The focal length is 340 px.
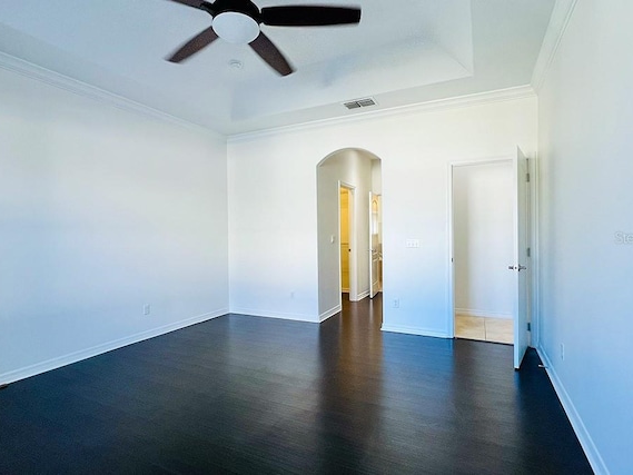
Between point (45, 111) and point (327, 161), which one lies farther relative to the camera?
point (327, 161)

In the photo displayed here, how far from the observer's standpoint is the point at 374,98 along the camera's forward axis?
12.8 feet

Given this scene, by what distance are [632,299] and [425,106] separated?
3.29m

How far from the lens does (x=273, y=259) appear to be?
5217 millimetres

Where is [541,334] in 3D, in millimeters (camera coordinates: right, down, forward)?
(2339, 1008, 3467)

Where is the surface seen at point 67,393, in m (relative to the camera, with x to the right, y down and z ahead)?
(-2.04, 1.28, 2.83)

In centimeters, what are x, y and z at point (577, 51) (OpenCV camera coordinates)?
(163, -116, 207)

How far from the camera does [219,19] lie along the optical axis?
7.11 feet

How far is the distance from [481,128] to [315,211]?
7.69ft

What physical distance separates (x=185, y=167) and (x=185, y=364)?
2.70 meters

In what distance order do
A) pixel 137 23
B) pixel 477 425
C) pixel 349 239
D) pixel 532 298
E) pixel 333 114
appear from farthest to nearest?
pixel 349 239 > pixel 333 114 > pixel 532 298 > pixel 137 23 > pixel 477 425

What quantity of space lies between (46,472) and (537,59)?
4700mm

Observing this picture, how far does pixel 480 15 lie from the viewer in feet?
8.09

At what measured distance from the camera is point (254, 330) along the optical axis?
4.47 m

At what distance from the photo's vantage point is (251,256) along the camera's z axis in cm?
537

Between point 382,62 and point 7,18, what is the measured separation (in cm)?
318

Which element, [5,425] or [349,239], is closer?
[5,425]

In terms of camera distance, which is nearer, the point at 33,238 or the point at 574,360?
the point at 574,360

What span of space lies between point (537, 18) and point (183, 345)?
4.55 meters

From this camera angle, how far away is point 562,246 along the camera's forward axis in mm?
2556

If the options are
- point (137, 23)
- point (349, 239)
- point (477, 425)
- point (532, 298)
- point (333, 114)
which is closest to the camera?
point (477, 425)

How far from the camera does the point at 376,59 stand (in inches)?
140

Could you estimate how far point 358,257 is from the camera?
249 inches
